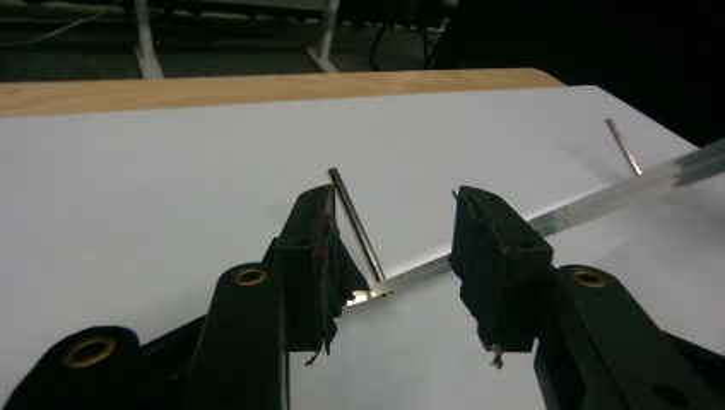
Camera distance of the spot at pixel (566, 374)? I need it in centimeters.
6.3
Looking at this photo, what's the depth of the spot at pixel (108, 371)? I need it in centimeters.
5.2
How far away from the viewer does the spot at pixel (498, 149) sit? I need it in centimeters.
34.6
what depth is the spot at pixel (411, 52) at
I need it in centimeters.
225.6
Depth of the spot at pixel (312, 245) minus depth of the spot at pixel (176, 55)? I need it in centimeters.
-150.6
